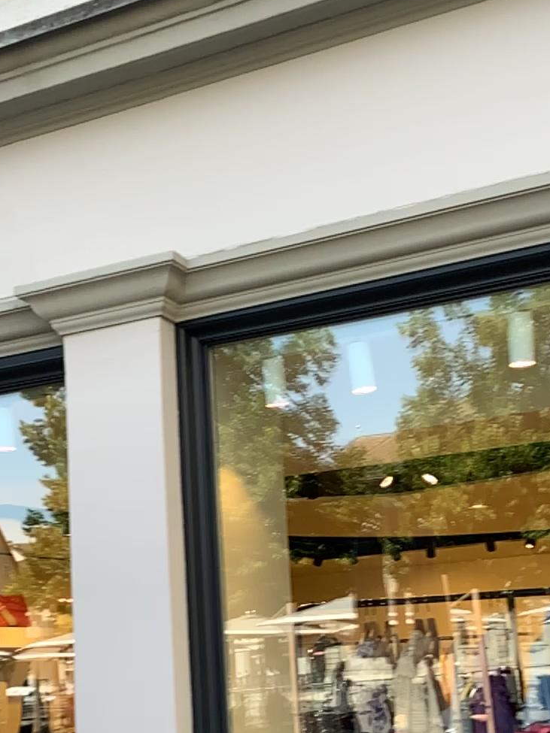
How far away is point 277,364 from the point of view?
3.94m

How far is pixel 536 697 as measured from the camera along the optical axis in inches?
147

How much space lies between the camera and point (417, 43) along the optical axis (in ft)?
10.0

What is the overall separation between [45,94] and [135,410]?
0.92 m

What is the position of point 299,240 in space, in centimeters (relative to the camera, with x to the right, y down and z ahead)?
(6, -31, 307)

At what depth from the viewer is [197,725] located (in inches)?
118

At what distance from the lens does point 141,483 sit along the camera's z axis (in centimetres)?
310

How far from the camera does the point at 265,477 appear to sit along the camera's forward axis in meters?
3.93

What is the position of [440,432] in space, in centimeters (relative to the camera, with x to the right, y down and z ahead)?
(53, 22, 393)

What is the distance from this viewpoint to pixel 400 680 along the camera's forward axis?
380 cm

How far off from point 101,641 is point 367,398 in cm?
135

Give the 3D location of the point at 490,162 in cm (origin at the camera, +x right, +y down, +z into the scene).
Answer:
(50, -47, 292)

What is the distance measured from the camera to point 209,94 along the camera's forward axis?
3.27 metres

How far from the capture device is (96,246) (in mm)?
3324
